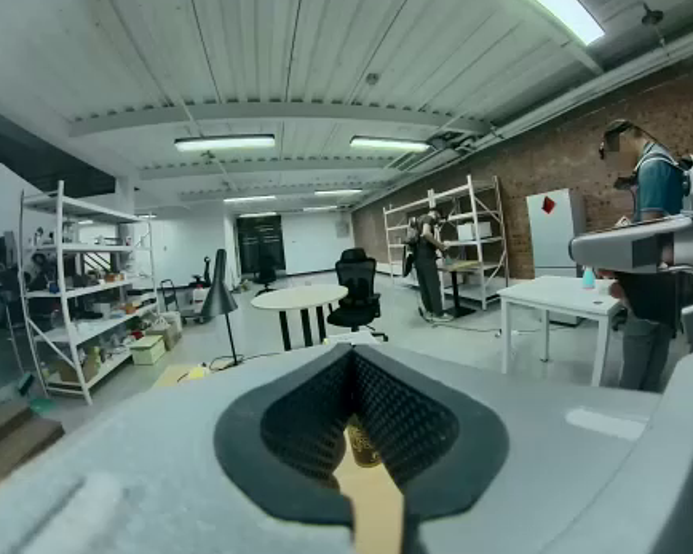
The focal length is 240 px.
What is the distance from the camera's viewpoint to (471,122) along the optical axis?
2.75 metres

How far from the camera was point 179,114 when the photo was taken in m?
1.78

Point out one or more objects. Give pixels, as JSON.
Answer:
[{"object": "bottle", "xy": [363, 446]}]

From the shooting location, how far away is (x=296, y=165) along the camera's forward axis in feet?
12.83

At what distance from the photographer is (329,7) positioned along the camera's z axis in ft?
3.22
